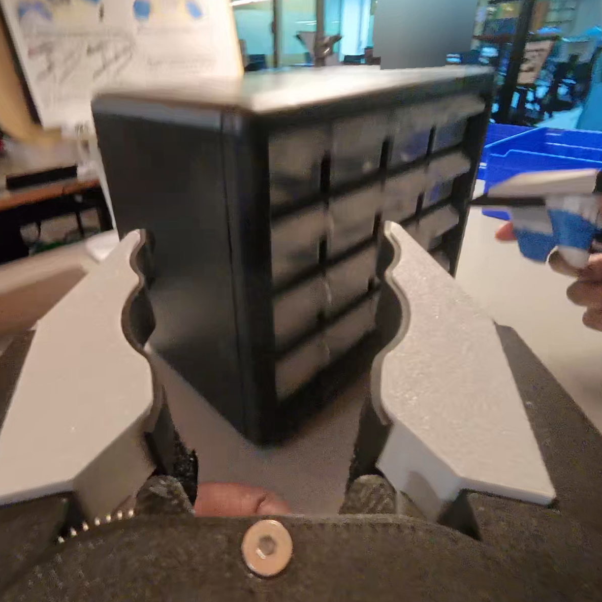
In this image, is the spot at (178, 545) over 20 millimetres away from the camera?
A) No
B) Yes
B)
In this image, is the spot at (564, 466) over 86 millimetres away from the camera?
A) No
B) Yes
A)
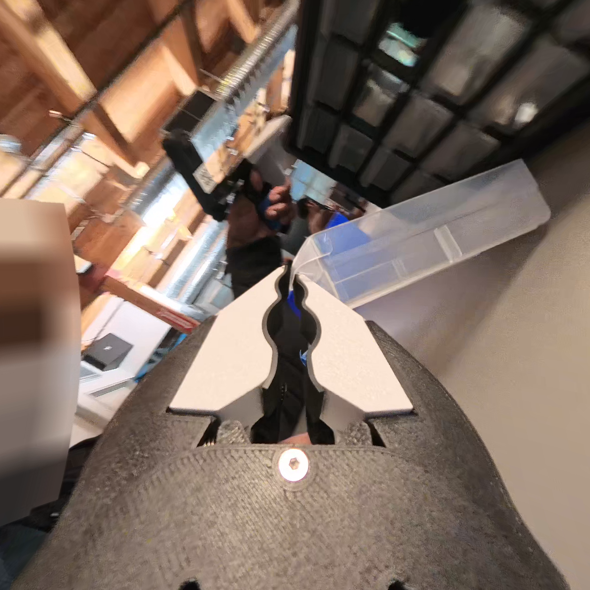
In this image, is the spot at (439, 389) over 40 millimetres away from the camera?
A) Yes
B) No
A)
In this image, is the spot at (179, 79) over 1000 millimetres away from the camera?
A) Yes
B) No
A)
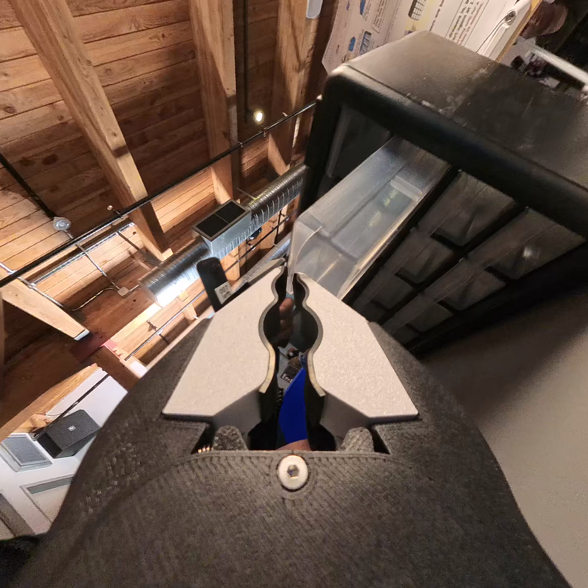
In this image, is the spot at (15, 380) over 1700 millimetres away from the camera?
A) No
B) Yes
B)
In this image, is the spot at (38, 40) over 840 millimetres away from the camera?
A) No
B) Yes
B)
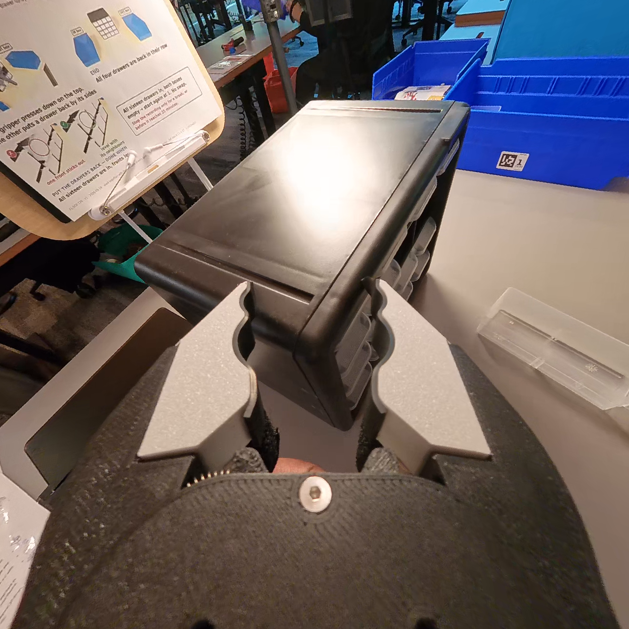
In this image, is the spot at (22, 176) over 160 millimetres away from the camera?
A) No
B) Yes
B)
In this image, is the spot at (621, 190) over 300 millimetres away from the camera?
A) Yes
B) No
A)
